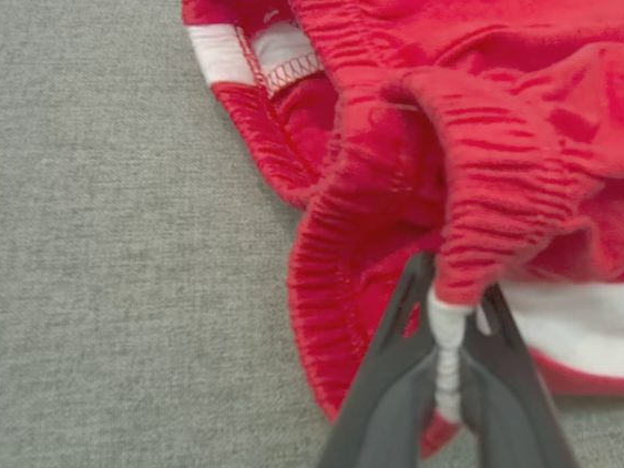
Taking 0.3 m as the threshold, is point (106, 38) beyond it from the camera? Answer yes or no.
no
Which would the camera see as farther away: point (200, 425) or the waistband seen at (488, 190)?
point (200, 425)
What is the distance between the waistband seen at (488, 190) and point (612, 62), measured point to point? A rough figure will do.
0.06 m
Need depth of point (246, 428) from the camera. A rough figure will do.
0.12 m
